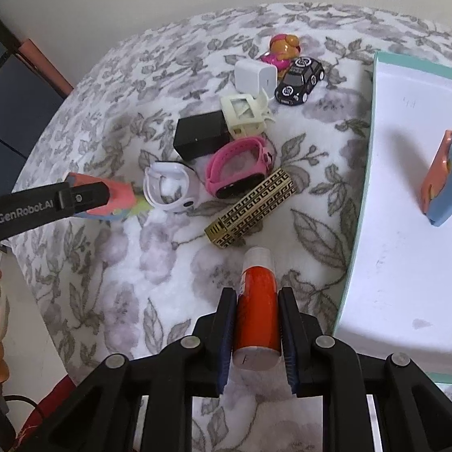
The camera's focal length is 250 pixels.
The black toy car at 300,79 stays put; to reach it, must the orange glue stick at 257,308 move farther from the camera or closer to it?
farther
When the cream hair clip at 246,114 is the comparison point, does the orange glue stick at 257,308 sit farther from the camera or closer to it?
closer
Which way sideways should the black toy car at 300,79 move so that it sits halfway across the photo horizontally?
left
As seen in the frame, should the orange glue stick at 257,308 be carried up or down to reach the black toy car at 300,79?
up
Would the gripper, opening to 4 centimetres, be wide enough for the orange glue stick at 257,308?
yes
